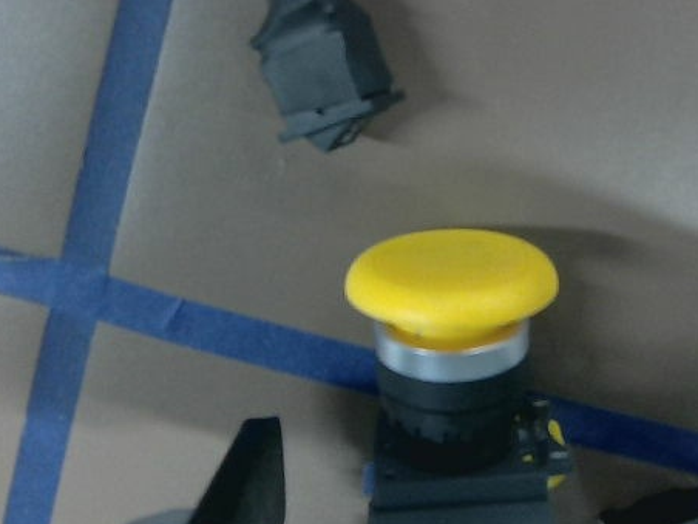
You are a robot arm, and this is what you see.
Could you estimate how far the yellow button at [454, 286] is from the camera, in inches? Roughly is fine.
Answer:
5 inches.
